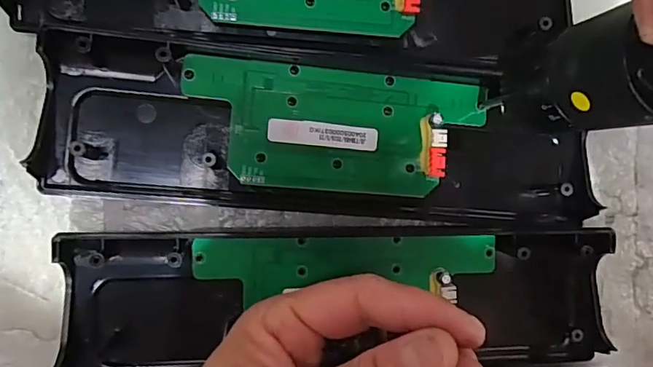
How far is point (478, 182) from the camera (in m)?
0.213
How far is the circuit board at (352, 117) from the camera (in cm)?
22.1
